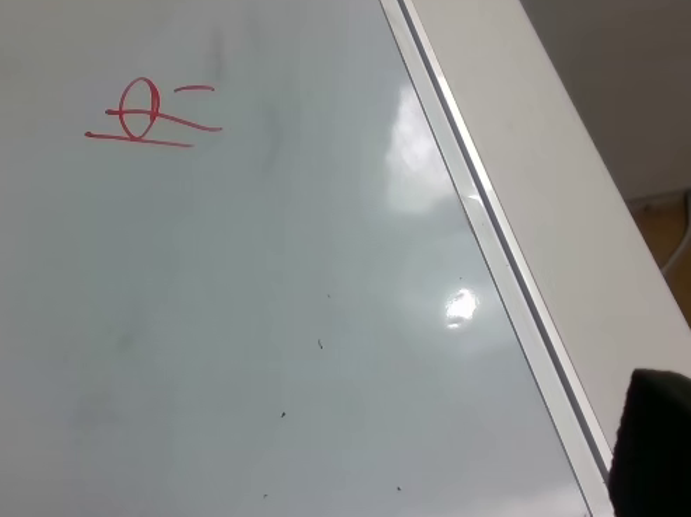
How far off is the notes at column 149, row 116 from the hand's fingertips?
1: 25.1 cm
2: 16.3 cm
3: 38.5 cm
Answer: 3
